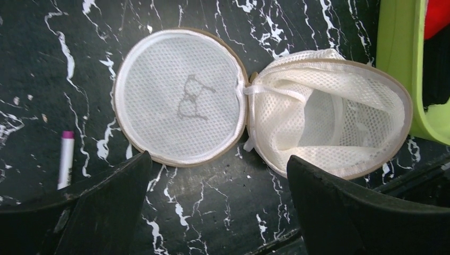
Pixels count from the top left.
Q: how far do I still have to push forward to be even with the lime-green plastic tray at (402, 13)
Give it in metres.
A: 0.254 m
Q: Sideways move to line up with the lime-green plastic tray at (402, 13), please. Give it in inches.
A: Right by 10.2 in
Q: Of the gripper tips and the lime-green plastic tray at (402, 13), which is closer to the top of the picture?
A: The lime-green plastic tray at (402, 13)
